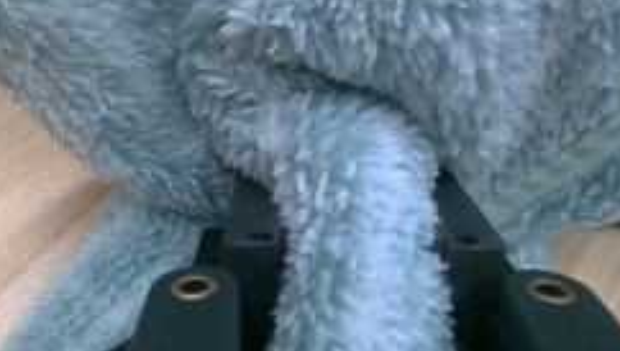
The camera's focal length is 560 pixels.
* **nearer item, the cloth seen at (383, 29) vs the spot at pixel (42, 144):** cloth seen at (383, 29)
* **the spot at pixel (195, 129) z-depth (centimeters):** 9.2
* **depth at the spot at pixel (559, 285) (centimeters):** 7.3
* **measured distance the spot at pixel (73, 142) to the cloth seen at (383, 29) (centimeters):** 5.2
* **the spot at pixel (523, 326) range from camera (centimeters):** 6.5
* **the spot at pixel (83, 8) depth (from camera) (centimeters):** 7.8
